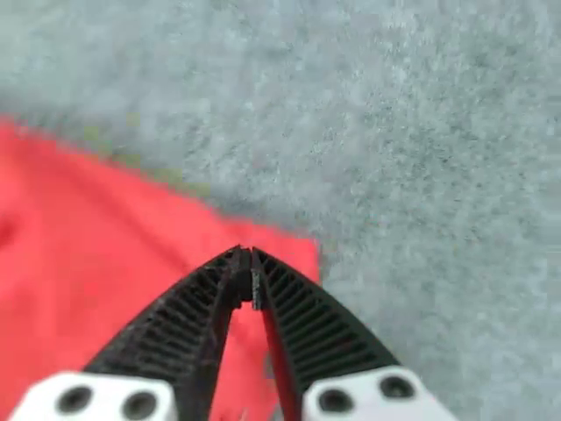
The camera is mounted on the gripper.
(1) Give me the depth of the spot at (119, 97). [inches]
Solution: Roughly 7.0 in
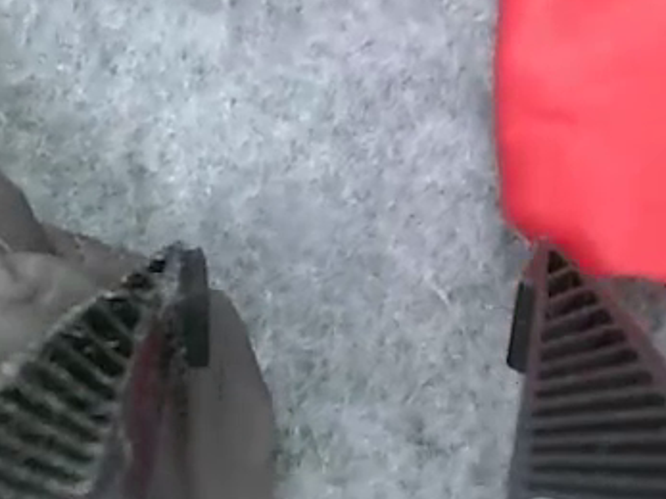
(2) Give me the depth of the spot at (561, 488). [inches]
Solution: Roughly 3.5 in
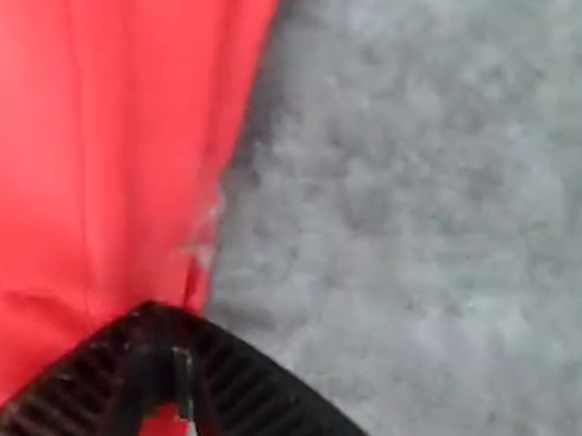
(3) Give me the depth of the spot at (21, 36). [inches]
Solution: Roughly 3.8 in
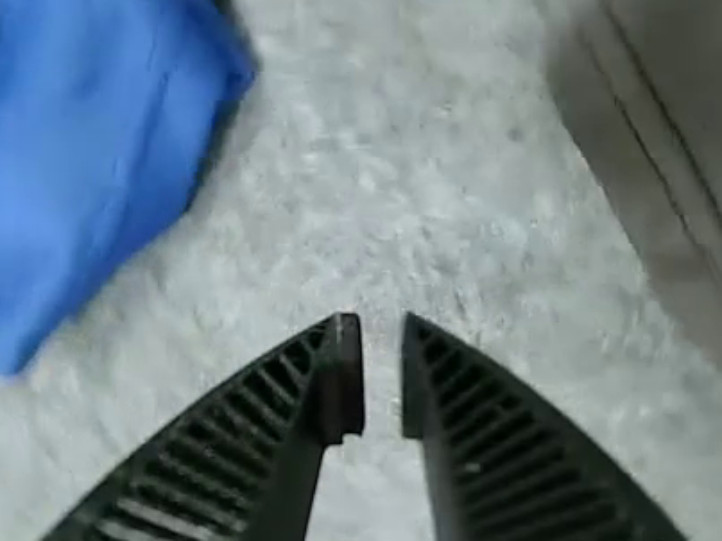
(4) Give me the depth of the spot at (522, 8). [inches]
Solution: Roughly 6.3 in
